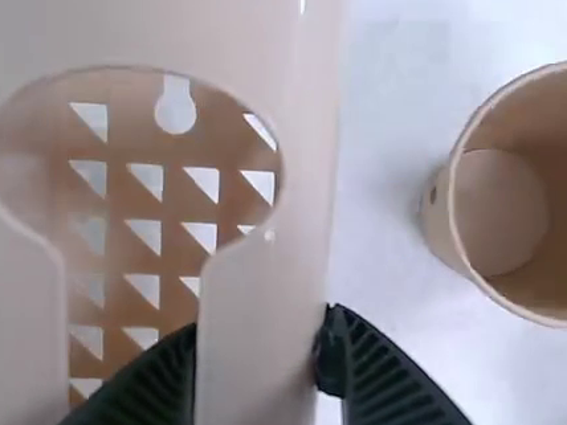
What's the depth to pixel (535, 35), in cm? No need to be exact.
26 cm

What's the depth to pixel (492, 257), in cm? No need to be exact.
25 cm

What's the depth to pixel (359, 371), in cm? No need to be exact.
12 cm

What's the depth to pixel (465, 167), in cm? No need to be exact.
25 cm

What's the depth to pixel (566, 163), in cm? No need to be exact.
23 cm

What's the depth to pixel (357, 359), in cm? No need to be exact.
12 cm

